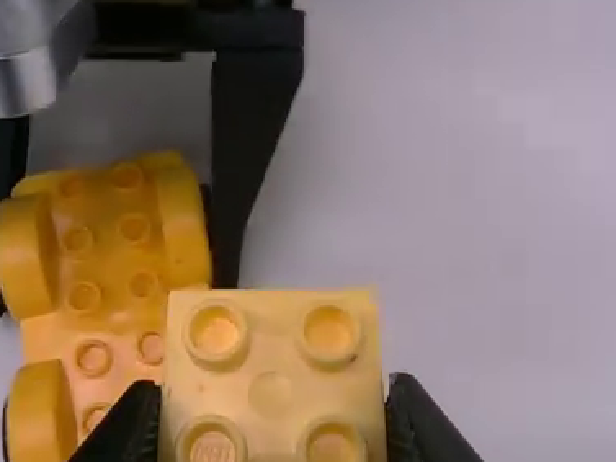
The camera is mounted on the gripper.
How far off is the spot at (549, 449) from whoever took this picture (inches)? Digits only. 7.4
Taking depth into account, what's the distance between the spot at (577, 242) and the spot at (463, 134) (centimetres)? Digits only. 5.0
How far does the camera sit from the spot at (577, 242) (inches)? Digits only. 8.2
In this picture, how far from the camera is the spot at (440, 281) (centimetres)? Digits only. 20.1
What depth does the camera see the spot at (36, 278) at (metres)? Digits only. 0.159
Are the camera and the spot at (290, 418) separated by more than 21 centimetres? no
